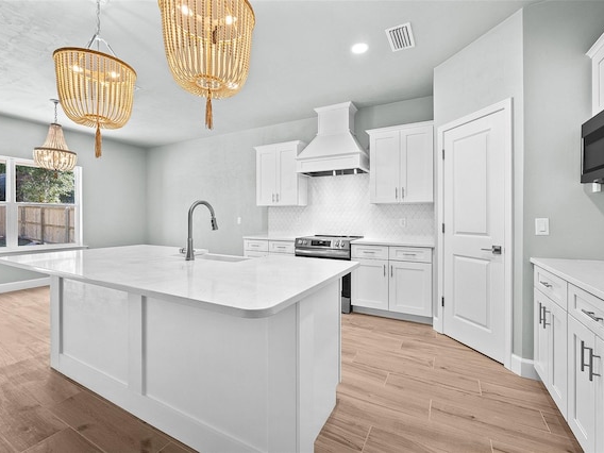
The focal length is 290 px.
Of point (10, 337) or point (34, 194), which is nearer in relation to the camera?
point (10, 337)

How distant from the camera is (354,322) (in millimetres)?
3432

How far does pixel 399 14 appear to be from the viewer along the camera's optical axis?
7.73 ft

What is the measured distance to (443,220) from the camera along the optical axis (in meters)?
3.03

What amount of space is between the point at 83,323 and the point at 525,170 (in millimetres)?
3442

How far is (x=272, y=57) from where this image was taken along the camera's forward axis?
298cm

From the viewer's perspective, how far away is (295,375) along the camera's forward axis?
1.28 meters

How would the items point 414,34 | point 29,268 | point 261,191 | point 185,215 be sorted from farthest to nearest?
point 185,215, point 261,191, point 414,34, point 29,268

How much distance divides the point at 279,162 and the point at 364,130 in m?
1.36

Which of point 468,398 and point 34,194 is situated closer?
point 468,398

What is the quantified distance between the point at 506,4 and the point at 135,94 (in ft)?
13.3

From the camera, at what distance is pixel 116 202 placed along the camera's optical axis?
623 cm

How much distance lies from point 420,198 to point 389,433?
102 inches

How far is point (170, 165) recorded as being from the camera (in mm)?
6401

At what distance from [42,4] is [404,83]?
3.42 meters

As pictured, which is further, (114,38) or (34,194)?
(34,194)

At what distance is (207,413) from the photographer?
1520mm

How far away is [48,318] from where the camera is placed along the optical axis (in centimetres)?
360

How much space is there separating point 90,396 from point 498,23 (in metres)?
4.20

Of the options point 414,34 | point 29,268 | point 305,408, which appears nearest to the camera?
point 305,408

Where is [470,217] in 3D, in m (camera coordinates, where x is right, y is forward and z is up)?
(1.58, 2.70, 0.08)

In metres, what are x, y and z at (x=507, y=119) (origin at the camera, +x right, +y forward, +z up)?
(1.65, 2.31, 0.86)

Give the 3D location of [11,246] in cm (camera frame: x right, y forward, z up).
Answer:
(-468, 486, -32)
